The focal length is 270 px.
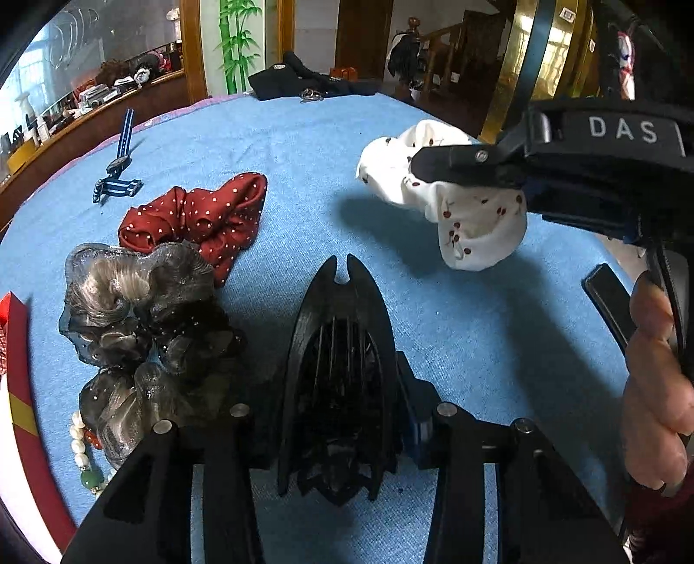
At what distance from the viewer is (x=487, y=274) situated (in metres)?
0.170

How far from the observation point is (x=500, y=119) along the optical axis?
49.70 inches

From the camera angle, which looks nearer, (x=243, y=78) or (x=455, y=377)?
(x=455, y=377)

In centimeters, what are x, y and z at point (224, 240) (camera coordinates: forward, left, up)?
(13.7, 6.7, 2.8)

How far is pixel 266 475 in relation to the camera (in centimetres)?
9.4

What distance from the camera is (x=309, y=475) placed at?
81mm

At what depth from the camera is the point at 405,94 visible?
7.362ft

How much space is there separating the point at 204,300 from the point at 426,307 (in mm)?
119

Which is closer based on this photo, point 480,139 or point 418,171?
point 418,171

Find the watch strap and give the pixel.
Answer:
[124,143]

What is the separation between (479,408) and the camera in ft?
0.385

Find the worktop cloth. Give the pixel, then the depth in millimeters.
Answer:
(434, 347), 137 millimeters

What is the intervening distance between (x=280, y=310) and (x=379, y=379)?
0.073 m

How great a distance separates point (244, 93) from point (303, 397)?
589mm

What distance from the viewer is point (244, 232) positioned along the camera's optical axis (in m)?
0.150

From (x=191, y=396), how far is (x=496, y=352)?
6.22 inches

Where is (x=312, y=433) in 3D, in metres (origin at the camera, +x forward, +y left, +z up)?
(0.085, 0.012, -0.051)

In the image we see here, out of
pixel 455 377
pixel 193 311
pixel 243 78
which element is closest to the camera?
pixel 193 311

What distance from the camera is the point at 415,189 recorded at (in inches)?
4.39
